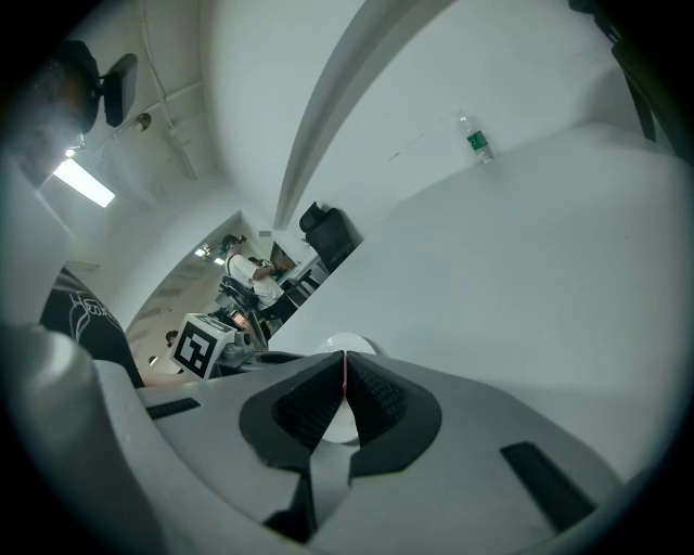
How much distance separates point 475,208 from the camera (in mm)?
282

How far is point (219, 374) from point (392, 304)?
0.839 ft

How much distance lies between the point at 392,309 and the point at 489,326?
14.1 centimetres

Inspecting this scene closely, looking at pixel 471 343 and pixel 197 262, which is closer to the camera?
pixel 471 343

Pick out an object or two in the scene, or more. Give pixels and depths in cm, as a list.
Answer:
- plate (350, 345): 23.0 cm

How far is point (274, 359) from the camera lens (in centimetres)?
20.0

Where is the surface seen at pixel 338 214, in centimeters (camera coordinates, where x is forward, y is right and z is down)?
(132.4, -7.6, -51.3)

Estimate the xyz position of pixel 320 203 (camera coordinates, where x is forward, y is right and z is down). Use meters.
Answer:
(1.422, -0.252, -0.661)

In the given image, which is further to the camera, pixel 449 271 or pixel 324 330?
pixel 324 330

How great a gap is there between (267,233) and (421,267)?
2.767 meters

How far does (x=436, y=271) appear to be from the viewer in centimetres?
23.8

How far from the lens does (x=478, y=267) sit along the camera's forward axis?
7.11 inches

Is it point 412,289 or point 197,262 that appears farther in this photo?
point 197,262

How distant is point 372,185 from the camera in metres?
0.945

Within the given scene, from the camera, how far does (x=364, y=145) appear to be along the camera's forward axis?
0.764 meters

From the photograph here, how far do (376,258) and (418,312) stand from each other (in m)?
0.279

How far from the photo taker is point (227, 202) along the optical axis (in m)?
2.178

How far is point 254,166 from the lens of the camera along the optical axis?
135.5cm
